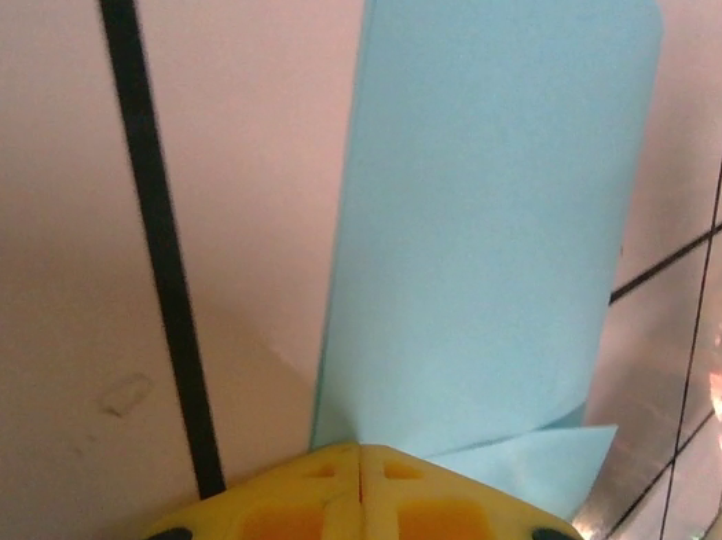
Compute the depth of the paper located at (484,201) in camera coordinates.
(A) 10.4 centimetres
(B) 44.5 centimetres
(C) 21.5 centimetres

A

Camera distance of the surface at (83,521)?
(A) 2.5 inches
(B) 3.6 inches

A

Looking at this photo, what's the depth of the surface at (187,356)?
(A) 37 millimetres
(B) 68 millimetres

B

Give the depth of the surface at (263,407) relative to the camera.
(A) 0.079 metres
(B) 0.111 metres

A

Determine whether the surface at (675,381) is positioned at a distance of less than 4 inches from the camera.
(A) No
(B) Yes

A

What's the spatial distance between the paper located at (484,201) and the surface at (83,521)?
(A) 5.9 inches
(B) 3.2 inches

B

